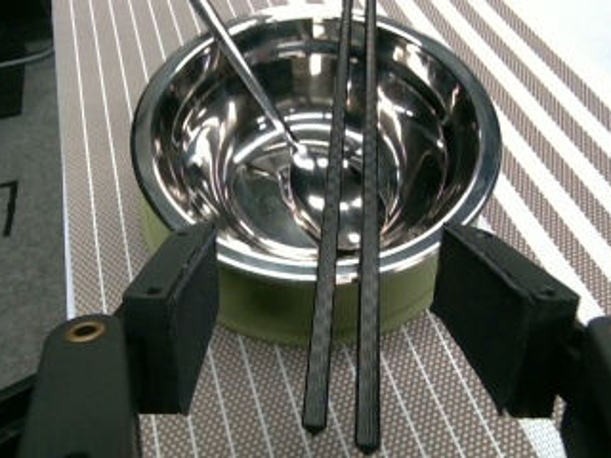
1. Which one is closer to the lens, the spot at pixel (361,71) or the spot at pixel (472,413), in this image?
spot at pixel (472,413)
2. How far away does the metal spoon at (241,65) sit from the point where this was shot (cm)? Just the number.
17.9
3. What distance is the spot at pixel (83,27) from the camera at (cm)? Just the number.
26.5
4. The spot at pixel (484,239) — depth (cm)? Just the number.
8.7
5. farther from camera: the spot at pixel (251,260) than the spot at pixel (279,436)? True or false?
false
